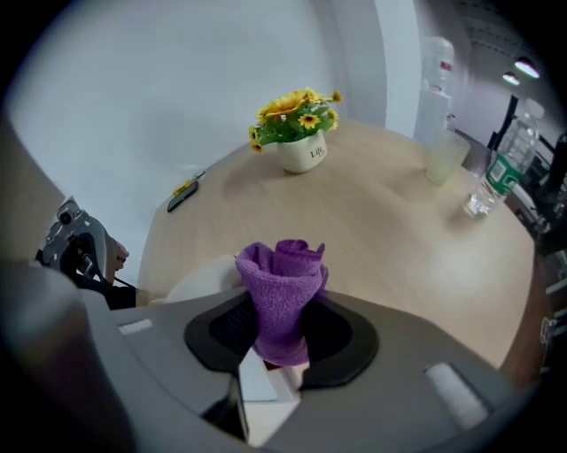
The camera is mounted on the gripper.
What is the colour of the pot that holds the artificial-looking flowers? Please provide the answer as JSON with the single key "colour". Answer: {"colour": "white"}
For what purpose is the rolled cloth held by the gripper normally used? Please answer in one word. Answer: Cleaning
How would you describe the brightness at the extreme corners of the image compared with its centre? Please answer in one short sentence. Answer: The extreme corners are much darker than the centre, showing strong vignetting.
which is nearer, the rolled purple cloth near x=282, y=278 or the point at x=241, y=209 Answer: The rolled purple cloth near x=282, y=278.
